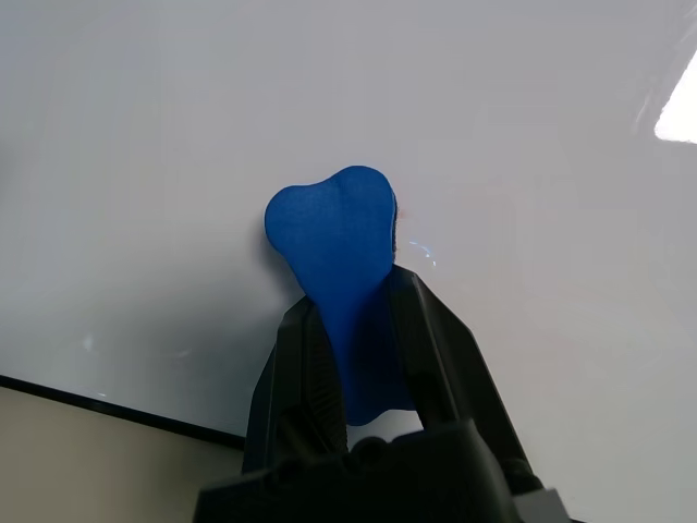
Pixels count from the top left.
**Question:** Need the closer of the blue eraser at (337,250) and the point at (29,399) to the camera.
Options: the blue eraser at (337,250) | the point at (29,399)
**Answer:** the blue eraser at (337,250)

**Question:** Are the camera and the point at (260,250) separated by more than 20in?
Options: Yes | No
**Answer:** No

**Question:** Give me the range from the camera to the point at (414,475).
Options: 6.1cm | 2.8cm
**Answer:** 6.1cm

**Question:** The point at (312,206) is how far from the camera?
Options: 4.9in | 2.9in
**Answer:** 4.9in

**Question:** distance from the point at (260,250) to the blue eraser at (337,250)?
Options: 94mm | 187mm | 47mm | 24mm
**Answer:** 47mm

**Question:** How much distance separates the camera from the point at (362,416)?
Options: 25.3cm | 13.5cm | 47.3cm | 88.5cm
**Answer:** 13.5cm

